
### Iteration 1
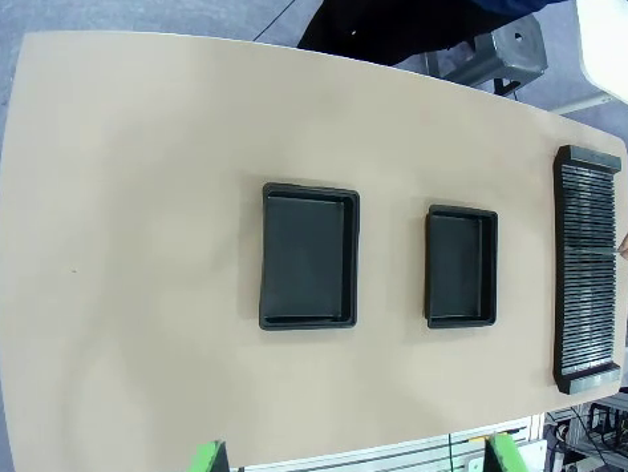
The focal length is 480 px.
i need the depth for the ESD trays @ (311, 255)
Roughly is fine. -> About 66 centimetres.
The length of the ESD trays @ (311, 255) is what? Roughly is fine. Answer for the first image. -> About 19 centimetres.
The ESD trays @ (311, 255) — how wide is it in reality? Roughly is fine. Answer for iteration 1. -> About 13 centimetres.

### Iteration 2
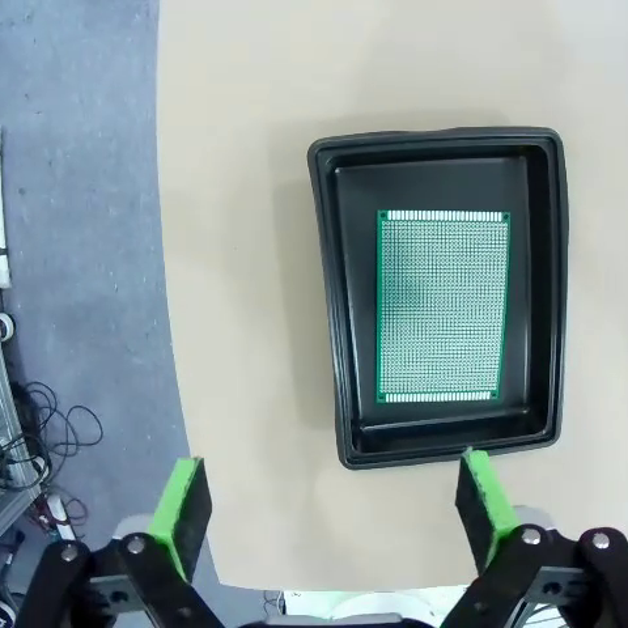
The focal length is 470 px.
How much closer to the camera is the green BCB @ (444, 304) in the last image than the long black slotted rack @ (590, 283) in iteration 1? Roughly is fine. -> 62 centimetres.
